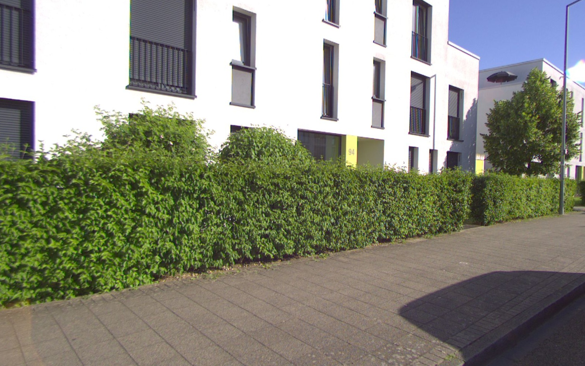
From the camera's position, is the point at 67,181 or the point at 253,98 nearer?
the point at 67,181

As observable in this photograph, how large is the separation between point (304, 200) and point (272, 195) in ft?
2.20

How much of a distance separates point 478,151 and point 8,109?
21596 mm

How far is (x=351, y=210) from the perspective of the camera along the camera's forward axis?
6739 millimetres

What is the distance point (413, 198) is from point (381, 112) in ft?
19.1

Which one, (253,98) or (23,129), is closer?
(23,129)

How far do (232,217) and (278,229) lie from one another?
0.83m

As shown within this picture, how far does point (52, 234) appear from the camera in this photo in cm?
398

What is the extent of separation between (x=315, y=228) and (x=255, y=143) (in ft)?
5.93

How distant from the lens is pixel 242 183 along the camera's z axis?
17.6 ft

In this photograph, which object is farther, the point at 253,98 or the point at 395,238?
the point at 253,98

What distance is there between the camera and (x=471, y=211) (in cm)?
1117

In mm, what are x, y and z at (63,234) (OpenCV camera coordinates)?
(-2390, 518, 3984)

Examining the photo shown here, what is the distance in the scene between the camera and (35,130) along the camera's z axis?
271 inches

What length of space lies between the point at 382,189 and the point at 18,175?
5.76m

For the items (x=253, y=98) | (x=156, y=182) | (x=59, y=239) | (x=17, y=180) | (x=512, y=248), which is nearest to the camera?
(x=17, y=180)

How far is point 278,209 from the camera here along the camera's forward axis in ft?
19.1

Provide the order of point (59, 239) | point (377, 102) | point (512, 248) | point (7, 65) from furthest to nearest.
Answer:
point (377, 102) > point (512, 248) > point (7, 65) > point (59, 239)

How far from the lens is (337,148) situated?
12338 millimetres

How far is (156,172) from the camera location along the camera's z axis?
457 cm

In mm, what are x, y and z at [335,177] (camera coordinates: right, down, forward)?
(768, -95, 6539)

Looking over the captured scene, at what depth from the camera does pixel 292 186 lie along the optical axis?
5.97 m

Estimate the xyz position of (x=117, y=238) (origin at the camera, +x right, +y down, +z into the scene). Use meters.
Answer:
(-1.96, 0.60, 4.24)
